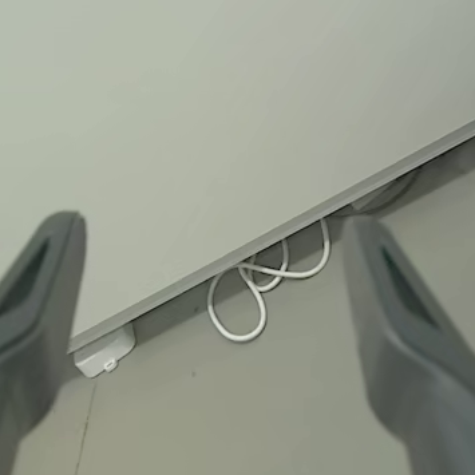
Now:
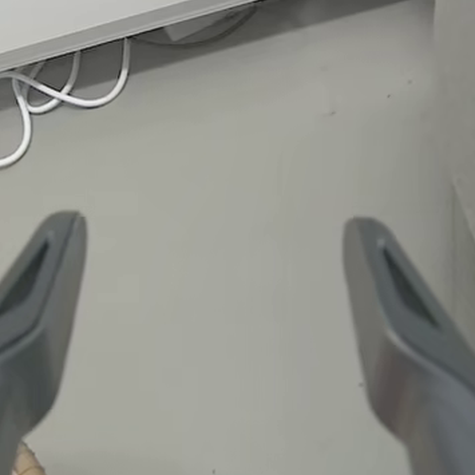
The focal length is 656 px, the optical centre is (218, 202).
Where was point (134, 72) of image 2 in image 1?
[334, 242]
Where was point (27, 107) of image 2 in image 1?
[256, 288]
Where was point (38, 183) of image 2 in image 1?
[281, 350]
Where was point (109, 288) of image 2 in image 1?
[365, 420]
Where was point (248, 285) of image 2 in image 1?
out of view
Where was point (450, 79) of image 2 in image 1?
out of view
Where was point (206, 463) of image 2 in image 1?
out of view
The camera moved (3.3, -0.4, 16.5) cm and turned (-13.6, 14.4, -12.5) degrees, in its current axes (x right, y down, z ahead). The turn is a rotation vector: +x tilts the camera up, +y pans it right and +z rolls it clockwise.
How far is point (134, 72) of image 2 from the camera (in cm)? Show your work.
Same point in image 1: (334, 242)
Lens distortion: small
Without the rotation = (334, 242) rotated by (13.6, -14.4, 12.5) degrees = (174, 92)
Disparity in x = 174 - 134 = 40 px
Pixels from centre = 174 - 218 = -44 px
Depth = (focal length * move right - pixels from centre * move ahead) / disparity = (656 * 3.3 - (-44) * 16.5) / 40 = (2164.8 - (-726)) / 40 = 2890.8 / 40 = 72.3 cm
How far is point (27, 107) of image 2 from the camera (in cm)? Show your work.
Same point in image 1: (256, 288)
Lens distortion: small
Without the rotation = (256, 288) rotated by (13.6, -14.4, 12.5) degrees = (87, 120)
Disparity in x = 87 - 27 = 60 px
Pixels from centre = 87 - 218 = -131 px
Depth = (focal length * move right - pixels from centre * move ahead) / disparity = (656 * 3.3 - (-131) * 16.5) / 60 = (2164.8 - (-2161.5)) / 60 = 4326.3 / 60 = 72.1 cm
